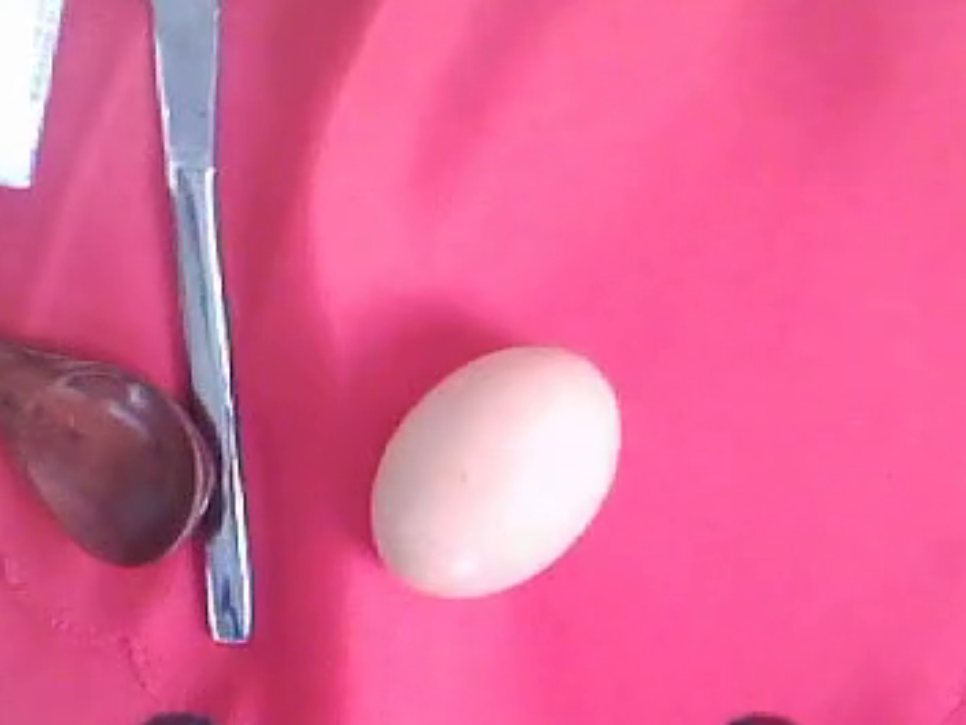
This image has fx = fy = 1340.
[request] How wide is the egg, so I know how far to open the claw? Measure in m. Return JSON.
[reply] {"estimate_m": 0.057}
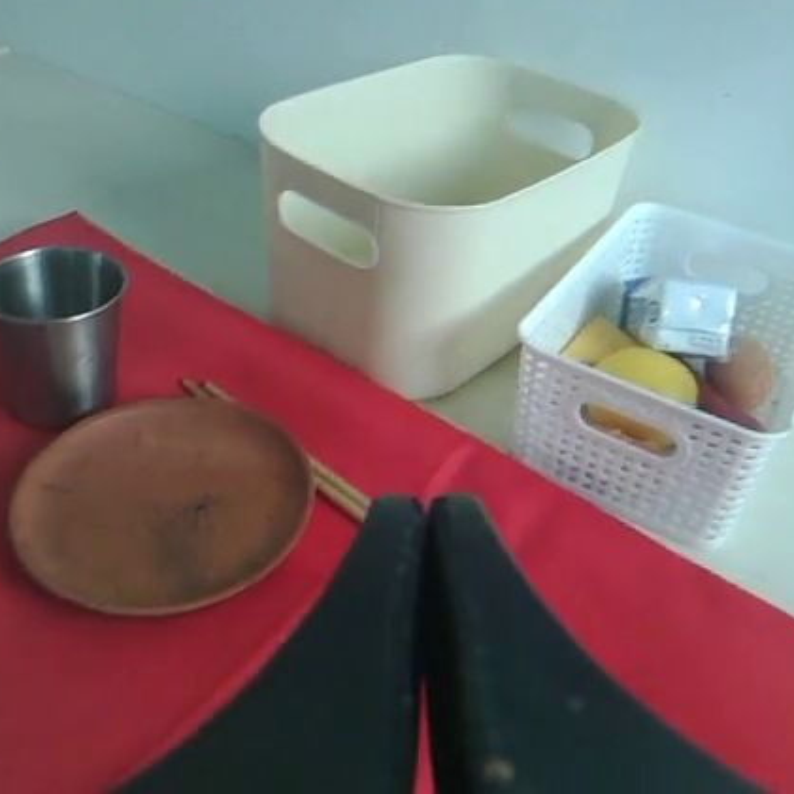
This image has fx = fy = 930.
[request] How wide is the brown plate, so I know how far to open the claw? Measure in m. Return JSON.
[reply] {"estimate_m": 0.146}
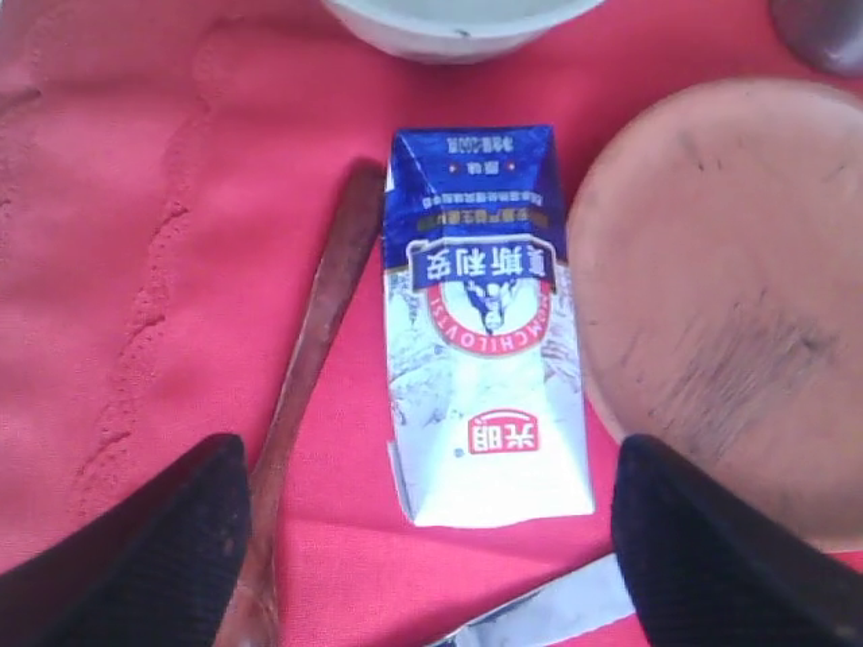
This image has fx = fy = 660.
[request] How wide is the milk carton, so I know how far to open the claw? Measure in m. Return JSON.
[reply] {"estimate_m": 0.050}
